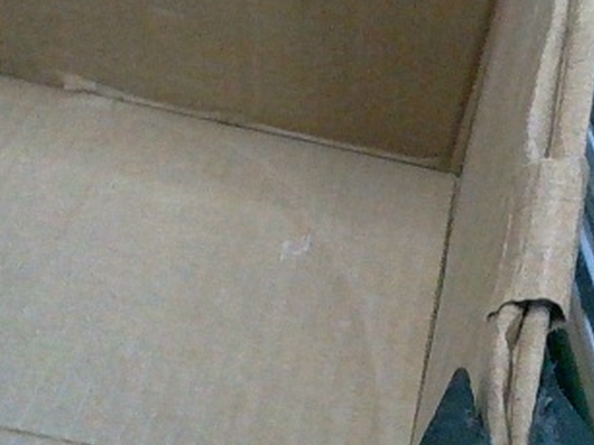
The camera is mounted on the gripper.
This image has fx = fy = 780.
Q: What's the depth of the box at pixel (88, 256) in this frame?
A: 31.2 cm
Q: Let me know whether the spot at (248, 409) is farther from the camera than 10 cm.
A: yep
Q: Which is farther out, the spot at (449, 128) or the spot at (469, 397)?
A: the spot at (449, 128)
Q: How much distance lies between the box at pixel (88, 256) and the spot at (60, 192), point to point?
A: 3.3 cm
